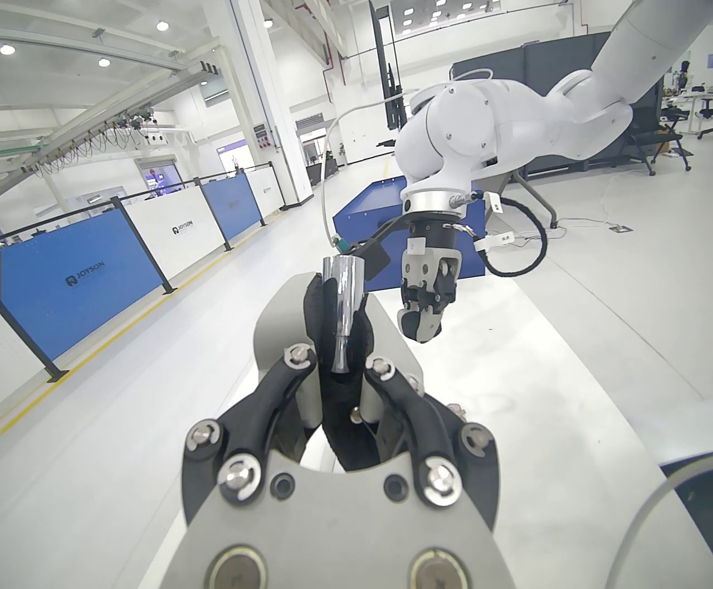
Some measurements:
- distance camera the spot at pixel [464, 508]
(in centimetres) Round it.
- 5 centimetres or so.
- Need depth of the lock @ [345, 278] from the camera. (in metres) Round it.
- 0.12 metres or so.
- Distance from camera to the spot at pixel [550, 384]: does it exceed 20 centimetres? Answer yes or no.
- Yes.
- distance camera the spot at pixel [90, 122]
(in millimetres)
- The spot at pixel [90, 122] sits about 4611 millimetres away.
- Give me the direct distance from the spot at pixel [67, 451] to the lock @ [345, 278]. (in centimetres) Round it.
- About 217 centimetres apart.
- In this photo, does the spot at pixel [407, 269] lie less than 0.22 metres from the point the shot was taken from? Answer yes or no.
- No.
